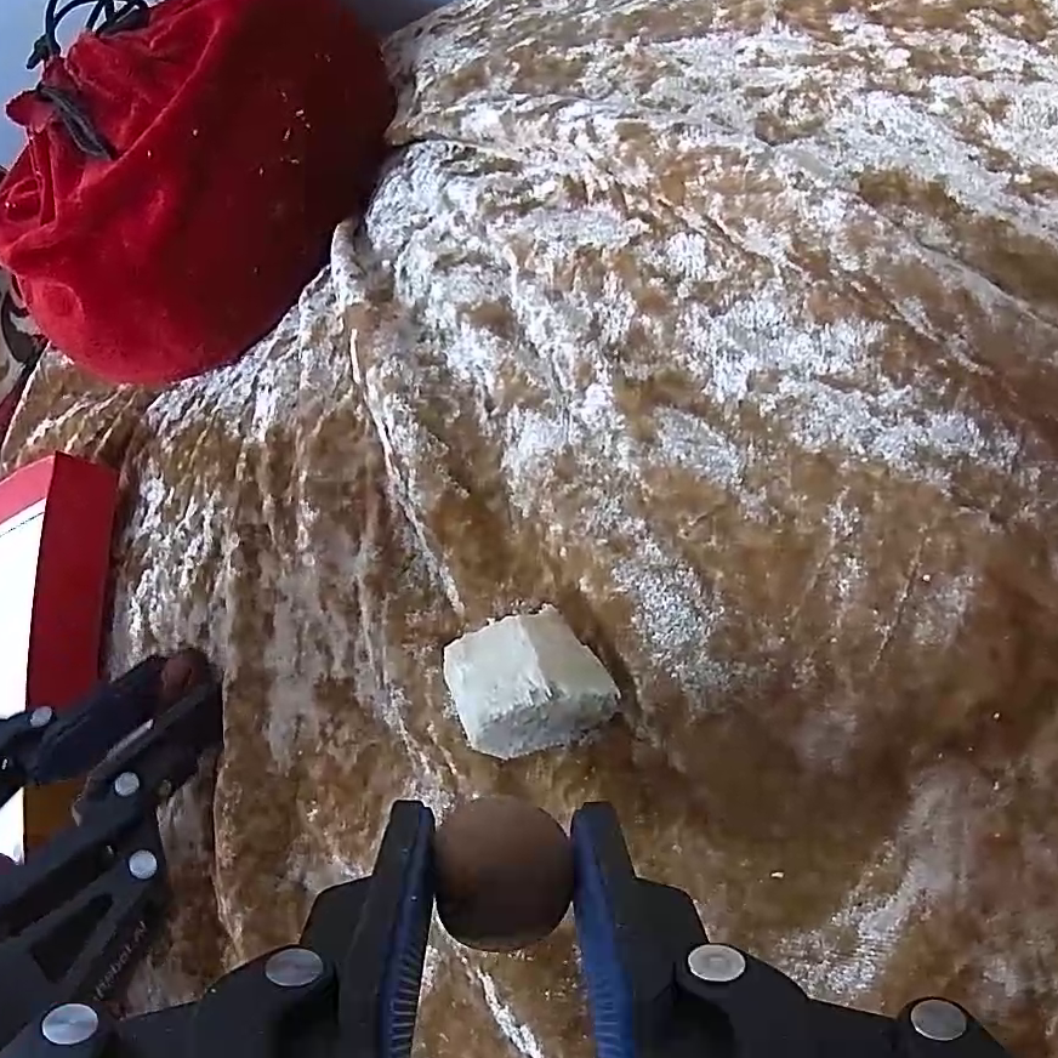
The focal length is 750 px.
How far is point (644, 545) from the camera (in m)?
0.145
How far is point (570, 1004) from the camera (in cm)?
13.6
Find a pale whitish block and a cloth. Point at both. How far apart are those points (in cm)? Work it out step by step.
Pale whitish block: at (527, 687), depth ≈ 13.6 cm
Cloth: at (965, 424), depth ≈ 11.0 cm
Gap in the image plane ≈ 9.1 cm
Depth gap = 13.6 - 11.0 = 2.6 cm
Straight-line distance = √(gap in the image plane² + depth gap²) = √(9.1² + 2.6²) = 9.5 cm
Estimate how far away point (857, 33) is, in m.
0.124
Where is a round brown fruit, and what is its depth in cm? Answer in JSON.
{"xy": [500, 851], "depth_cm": 11.1}
